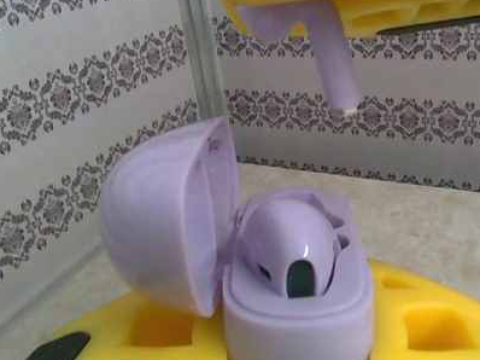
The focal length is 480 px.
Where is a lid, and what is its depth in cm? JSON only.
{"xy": [171, 195], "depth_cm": 5.7}
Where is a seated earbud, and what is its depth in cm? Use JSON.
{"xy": [288, 245], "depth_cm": 5.9}
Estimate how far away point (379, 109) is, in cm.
75.2
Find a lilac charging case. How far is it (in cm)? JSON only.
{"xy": [181, 243], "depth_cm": 5.6}
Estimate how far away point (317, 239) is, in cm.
6.1
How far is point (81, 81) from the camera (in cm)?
62.6
